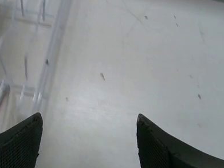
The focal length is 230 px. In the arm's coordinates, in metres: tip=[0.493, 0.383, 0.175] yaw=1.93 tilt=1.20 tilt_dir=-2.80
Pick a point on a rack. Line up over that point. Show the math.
Rack: at (60, 22)
Spot straight below the gripper: (88, 143)
Gap right in the picture ≈ -0.044 m
Gap up in the picture ≈ 0.177 m
Picture right, in the arm's axes = (cos(yaw), sin(yaw)) = (cos(1.93), sin(1.93)) = (-0.352, 0.936)
Picture up, in the arm's axes = (-sin(yaw), cos(yaw)) = (-0.936, -0.352)
Move = gap right * picture right + gap up * picture up = -0.044 * (-0.352, 0.936) + 0.177 * (-0.936, -0.352) = (-0.150, -0.103) m
Goal = tip + move = (0.493, 0.383) + (-0.150, -0.103) = (0.343, 0.280) m
Length of the move = sqrt((-0.150)^2 + (-0.103)^2) = 0.182 m
Lined up already (within 0.02 m)? 0.182 >= 0.02, so no
